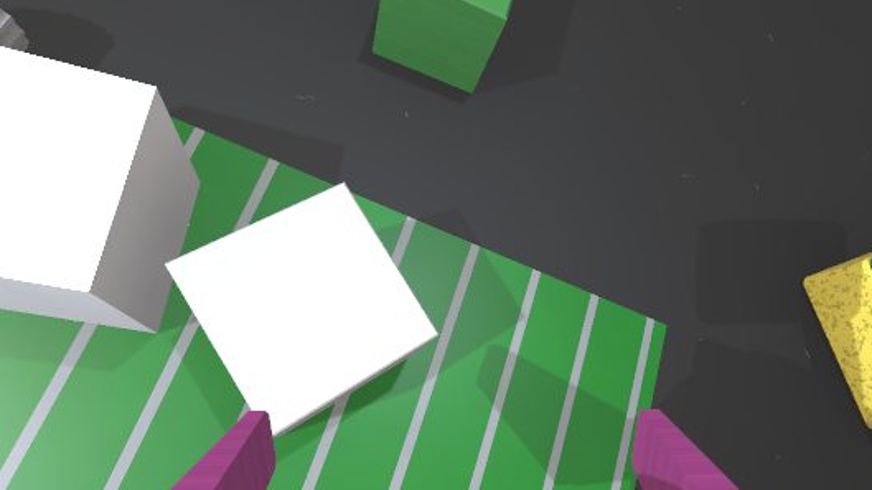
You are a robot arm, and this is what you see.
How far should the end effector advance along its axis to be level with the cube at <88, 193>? 3.6cm.
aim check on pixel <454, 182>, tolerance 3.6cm Yes.
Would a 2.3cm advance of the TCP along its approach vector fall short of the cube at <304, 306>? Yes.
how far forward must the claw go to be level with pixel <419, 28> 12.2cm.
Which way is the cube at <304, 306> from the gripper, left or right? Left.
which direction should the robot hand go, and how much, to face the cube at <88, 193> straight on Left 7.7cm, then up 3.6cm.
